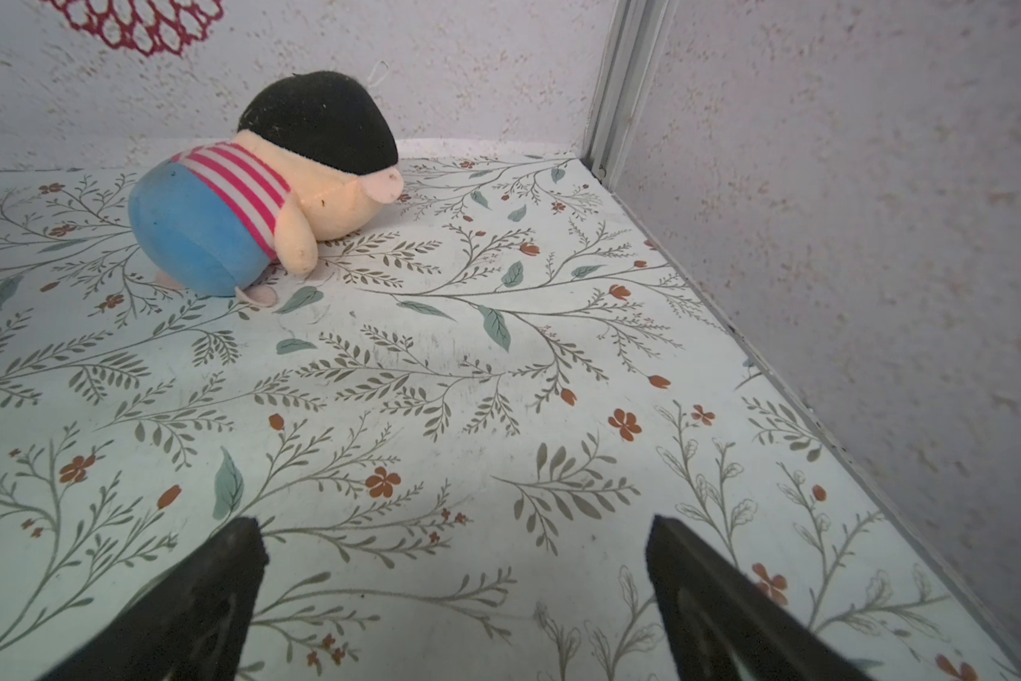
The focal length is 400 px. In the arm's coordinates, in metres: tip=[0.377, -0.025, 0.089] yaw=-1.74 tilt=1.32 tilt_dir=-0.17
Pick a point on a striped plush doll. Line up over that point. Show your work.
Striped plush doll: pixel (241, 203)
Spot straight below the gripper: (452, 638)
Gap right in the picture: about -0.127 m
Gap up in the picture: about 0.175 m
Picture right, in the arm's axes = (cos(yaw), sin(yaw)) = (cos(-1.74), sin(-1.74)) = (-0.168, -0.986)
Picture up, in the arm's axes = (-sin(yaw), cos(yaw)) = (0.986, -0.168)
Move = gap right * picture right + gap up * picture up = -0.127 * (-0.168, -0.986) + 0.175 * (0.986, -0.168) = (0.194, 0.096) m
New position = tip + move = (0.377, -0.025) + (0.194, 0.096) = (0.571, 0.071) m
Distance to move = sqrt(0.194^2 + 0.096^2) = 0.216 m
Lined up to begin with (within 0.02 m)? 0.216 >= 0.02, so no
